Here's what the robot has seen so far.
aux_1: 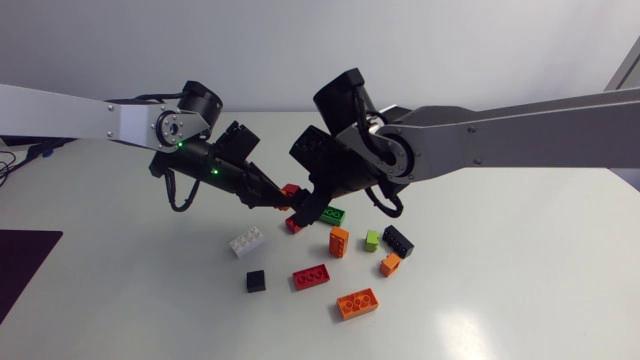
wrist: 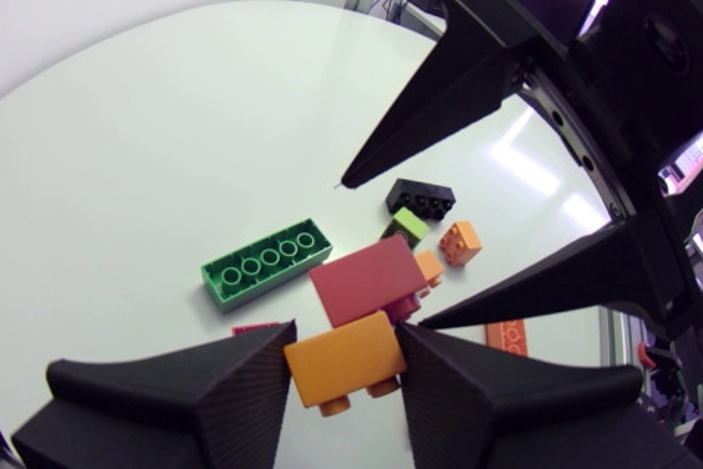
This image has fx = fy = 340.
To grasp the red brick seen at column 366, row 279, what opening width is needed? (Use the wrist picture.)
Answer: 1.8 centimeters.
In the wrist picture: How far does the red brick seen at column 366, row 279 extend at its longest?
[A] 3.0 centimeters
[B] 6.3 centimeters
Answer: [A]
